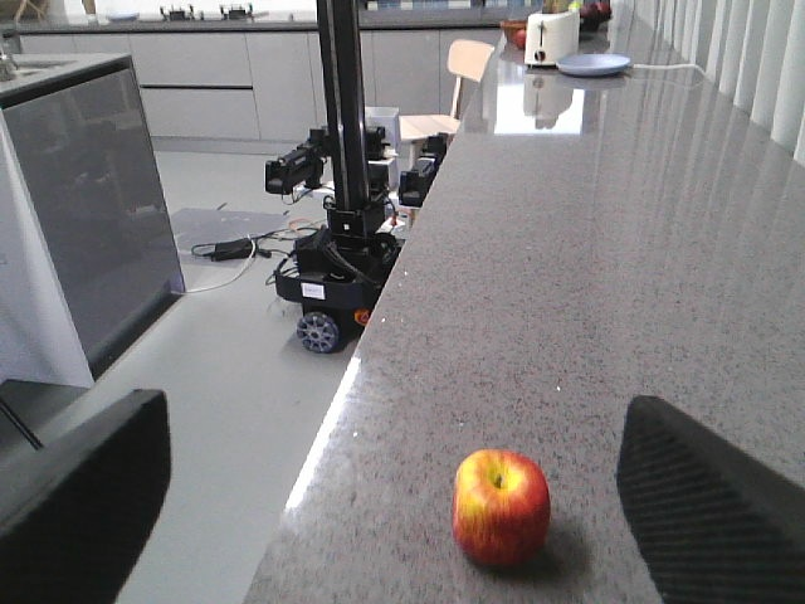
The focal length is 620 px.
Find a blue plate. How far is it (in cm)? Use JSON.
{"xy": [591, 63], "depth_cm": 204.1}
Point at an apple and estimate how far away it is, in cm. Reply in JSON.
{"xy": [501, 507], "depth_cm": 40.5}
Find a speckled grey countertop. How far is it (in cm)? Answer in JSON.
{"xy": [566, 251], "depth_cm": 87.8}
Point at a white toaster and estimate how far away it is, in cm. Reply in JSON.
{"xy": [550, 34], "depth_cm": 205.1}
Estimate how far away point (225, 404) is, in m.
1.971
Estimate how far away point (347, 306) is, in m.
2.116
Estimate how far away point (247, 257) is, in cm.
291.3
